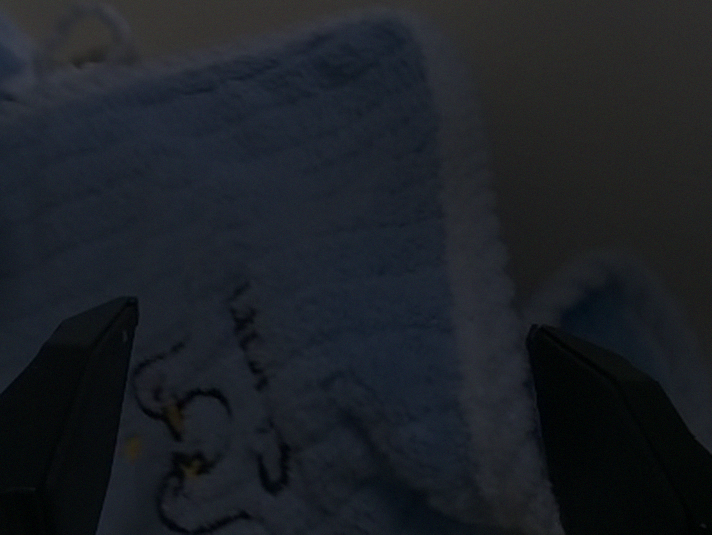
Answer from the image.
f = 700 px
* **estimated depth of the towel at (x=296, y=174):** 16.5 cm.
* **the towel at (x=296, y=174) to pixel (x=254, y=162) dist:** 1.2 cm.
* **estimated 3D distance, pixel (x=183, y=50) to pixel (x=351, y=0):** 5.1 cm.
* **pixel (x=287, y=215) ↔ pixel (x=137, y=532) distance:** 7.8 cm.
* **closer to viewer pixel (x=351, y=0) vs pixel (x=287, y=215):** Pixel (x=287, y=215).
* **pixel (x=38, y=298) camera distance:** 17.4 cm.
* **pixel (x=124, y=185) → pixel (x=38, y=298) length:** 3.8 cm.
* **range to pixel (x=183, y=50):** 20.5 cm.
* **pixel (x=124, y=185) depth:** 17.4 cm.
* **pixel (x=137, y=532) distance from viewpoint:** 14.6 cm.
